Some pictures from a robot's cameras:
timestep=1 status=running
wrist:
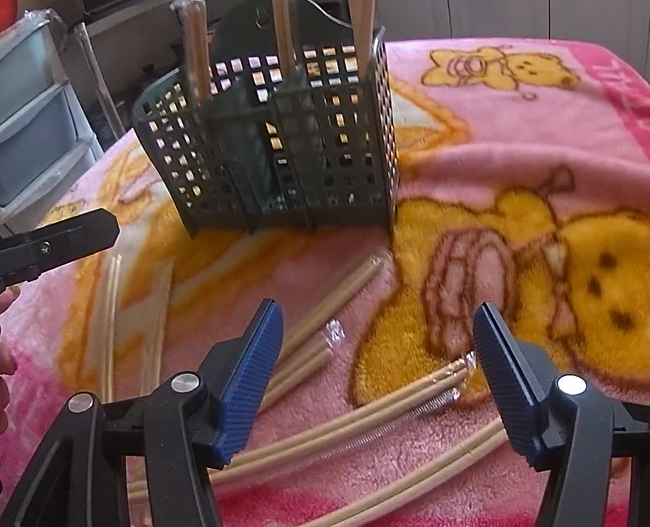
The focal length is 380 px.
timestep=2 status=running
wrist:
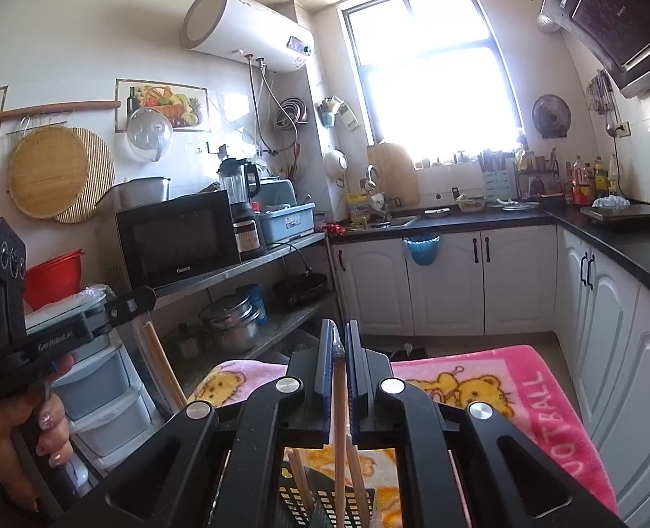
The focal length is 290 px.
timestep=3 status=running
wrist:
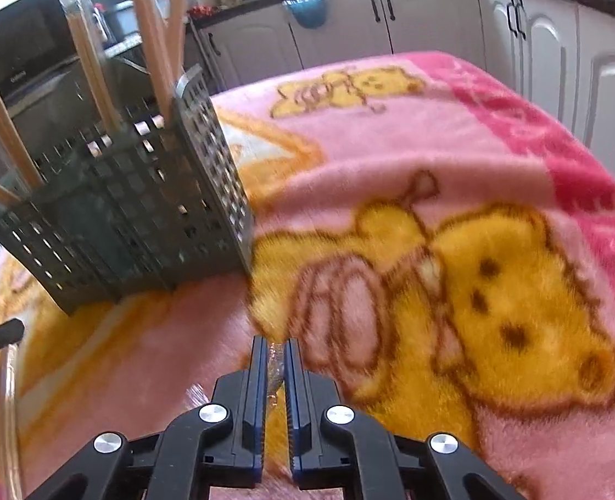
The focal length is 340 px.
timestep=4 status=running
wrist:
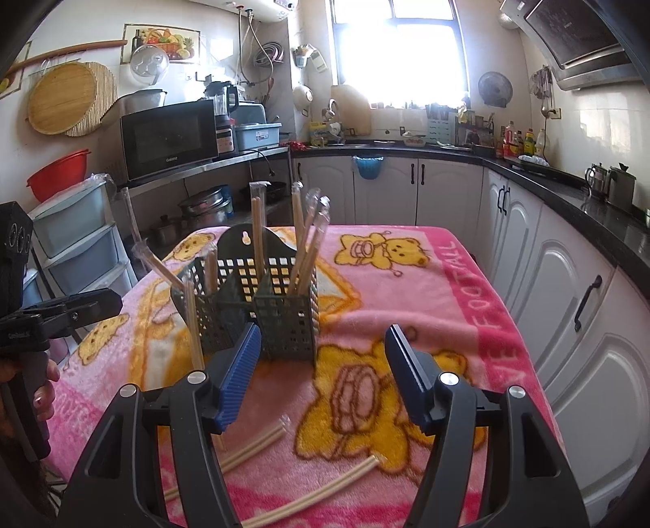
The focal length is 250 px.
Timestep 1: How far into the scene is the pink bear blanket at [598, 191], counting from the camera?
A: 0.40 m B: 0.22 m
B
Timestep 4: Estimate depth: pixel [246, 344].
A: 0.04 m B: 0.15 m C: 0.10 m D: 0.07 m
C
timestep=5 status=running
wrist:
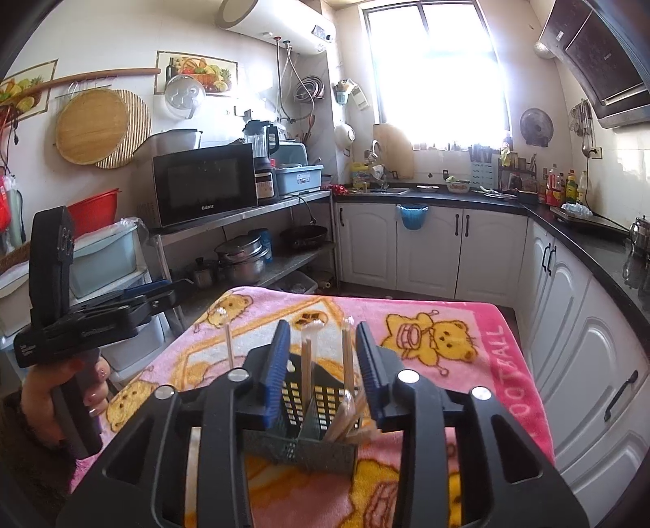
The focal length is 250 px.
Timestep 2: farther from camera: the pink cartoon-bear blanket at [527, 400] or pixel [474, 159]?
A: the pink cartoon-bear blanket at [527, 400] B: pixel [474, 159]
B
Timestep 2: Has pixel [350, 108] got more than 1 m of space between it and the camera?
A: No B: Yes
B
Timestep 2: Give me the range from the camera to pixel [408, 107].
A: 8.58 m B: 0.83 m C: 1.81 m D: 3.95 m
C
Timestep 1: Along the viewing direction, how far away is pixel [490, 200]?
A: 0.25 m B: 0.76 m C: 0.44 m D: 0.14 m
A
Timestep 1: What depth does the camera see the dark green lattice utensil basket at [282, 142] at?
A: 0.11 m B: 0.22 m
B
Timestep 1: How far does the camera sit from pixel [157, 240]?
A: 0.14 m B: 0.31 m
B
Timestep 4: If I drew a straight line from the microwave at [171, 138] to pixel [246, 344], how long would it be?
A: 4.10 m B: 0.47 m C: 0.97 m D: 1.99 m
C
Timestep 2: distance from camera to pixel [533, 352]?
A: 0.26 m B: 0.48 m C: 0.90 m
B
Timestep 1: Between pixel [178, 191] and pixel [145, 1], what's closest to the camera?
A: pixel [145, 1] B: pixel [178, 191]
B
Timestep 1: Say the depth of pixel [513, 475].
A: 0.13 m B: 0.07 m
A
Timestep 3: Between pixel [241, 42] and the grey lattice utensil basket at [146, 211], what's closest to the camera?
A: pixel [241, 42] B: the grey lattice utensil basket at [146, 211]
B
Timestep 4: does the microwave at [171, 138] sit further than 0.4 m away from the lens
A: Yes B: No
A
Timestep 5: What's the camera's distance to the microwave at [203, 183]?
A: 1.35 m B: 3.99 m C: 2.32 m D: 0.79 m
D
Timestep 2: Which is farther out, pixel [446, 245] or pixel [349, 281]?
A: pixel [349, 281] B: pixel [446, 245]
A
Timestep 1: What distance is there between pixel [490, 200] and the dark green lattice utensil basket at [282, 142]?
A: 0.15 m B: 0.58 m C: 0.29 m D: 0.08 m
A
